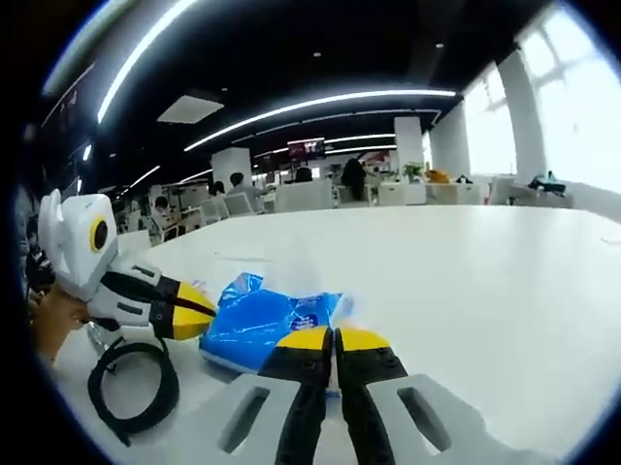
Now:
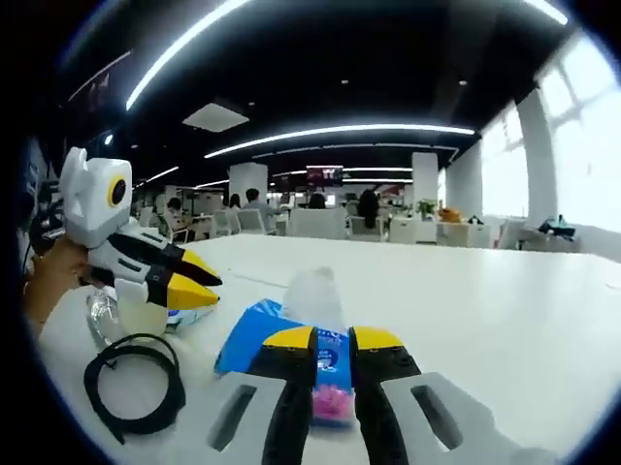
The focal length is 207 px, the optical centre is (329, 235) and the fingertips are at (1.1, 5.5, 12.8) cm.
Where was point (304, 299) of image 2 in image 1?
[287, 271]
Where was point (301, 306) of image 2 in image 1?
[282, 276]
